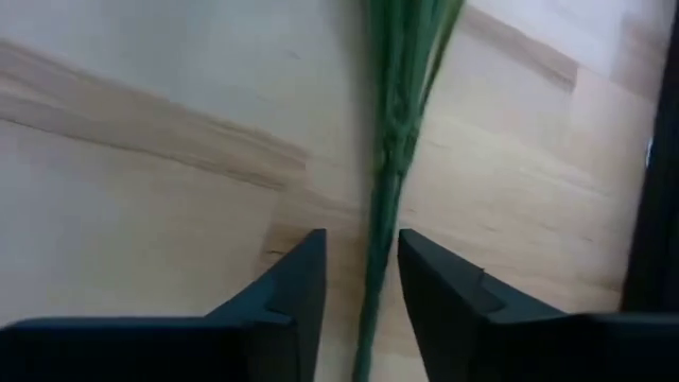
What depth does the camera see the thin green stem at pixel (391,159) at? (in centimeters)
11.5 cm.
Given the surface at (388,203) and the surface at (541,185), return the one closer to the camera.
The surface at (388,203).
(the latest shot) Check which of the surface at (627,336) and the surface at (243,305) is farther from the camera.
The surface at (243,305).
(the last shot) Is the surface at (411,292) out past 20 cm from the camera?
Nope.
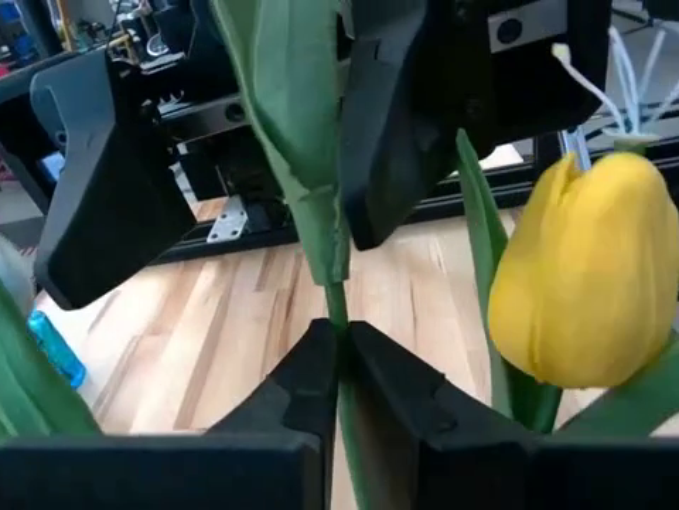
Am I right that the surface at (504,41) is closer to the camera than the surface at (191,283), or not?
Yep.
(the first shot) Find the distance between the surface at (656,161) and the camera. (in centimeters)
14.9 cm.
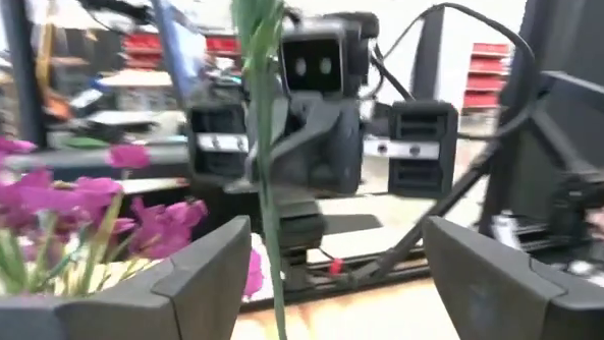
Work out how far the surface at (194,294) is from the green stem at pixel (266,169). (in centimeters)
9.1 cm.
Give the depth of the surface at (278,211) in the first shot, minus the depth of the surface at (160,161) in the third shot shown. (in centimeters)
-61.0 cm.
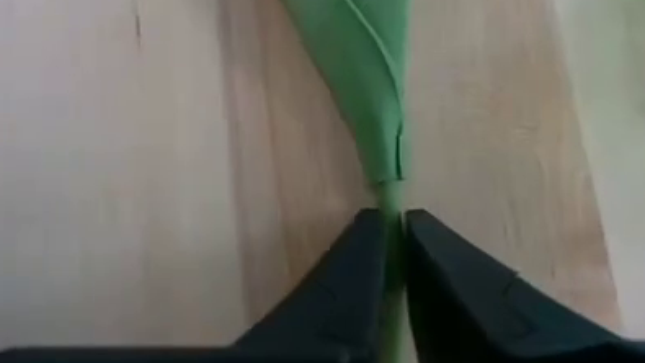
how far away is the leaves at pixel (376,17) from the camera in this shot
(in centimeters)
10.0 cm.
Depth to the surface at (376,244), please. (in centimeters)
8.7 cm.
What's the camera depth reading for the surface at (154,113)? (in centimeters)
10.1 cm.
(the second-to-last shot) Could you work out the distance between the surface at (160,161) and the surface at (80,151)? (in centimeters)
18.1 cm.
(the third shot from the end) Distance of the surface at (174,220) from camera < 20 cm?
Yep.
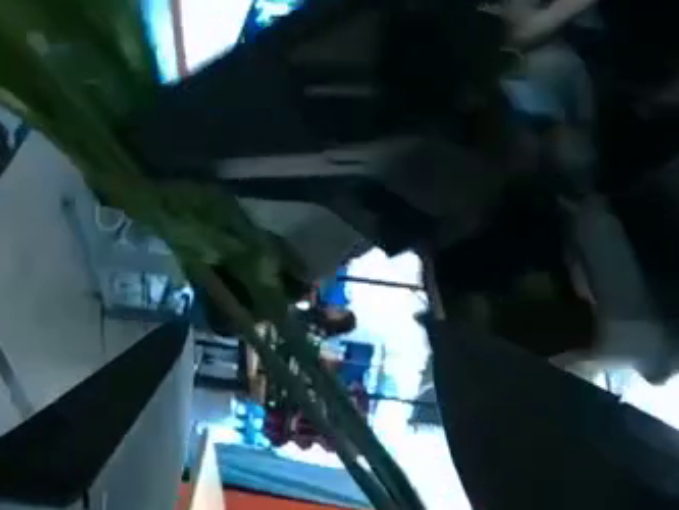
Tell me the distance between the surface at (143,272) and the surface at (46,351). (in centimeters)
60.7 cm.
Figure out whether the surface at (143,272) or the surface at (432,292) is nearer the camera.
The surface at (432,292).
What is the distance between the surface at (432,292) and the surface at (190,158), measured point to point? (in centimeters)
10.4 cm.
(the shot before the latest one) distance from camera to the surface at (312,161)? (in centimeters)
9.8 cm.
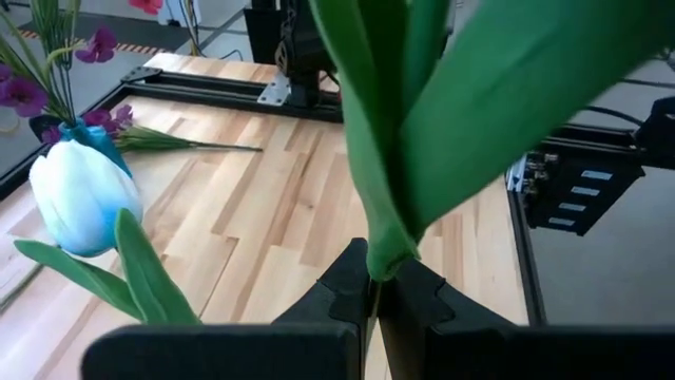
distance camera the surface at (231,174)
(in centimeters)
53.5 cm.
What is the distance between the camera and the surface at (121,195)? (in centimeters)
13.5 cm.
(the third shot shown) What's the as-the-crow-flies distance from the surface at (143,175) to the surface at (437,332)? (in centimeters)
64.3 cm.
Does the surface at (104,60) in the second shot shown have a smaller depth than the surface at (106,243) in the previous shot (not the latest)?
Yep.
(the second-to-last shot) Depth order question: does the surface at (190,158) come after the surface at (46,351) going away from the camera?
Nope.
